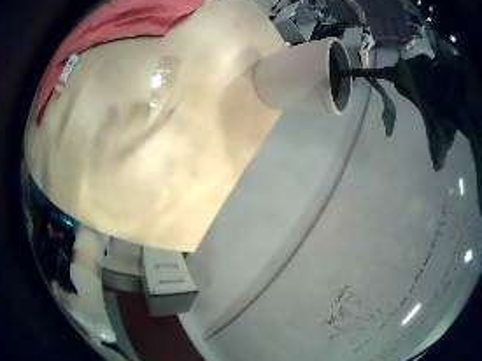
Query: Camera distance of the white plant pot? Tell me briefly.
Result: 0.211 meters or so.
